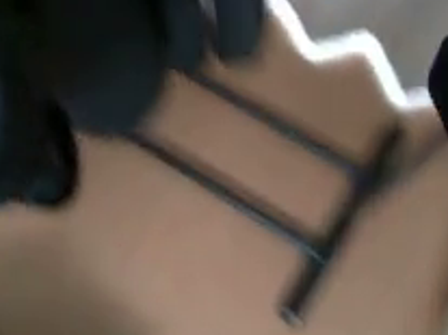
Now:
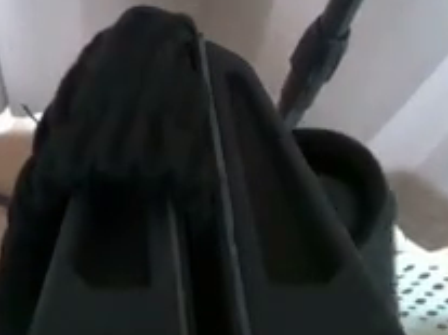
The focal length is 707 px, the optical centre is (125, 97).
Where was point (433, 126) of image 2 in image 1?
out of view
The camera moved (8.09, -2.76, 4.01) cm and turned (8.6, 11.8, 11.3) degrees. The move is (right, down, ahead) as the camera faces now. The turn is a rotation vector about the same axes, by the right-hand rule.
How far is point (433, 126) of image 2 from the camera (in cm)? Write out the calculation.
Match in image 1: out of view, so can't triangulate
Estimated depth ≈ 99.0 cm
